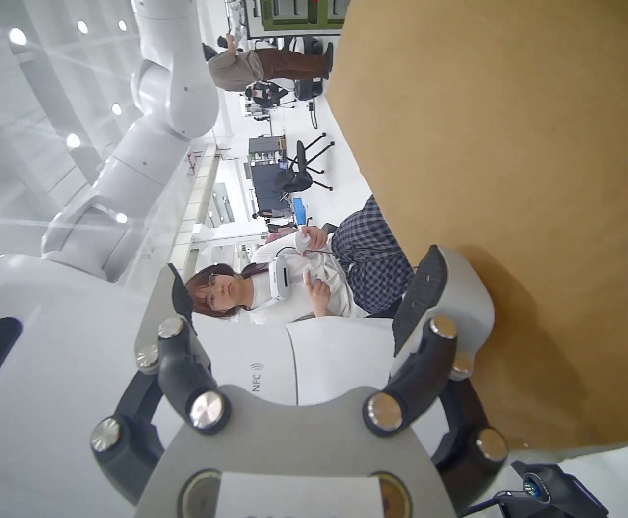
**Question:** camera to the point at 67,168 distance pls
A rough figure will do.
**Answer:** approx. 3390 mm

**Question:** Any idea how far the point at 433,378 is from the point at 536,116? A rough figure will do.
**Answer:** approx. 93 mm

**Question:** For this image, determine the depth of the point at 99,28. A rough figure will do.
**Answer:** approx. 3578 mm

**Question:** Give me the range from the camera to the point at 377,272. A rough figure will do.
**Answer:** approx. 777 mm

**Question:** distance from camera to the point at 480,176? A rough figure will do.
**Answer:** approx. 94 mm

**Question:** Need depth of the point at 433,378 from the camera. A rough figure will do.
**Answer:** approx. 65 mm

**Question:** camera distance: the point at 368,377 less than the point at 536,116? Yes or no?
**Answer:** no

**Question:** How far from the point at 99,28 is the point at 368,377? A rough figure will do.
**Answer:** approx. 6249 mm

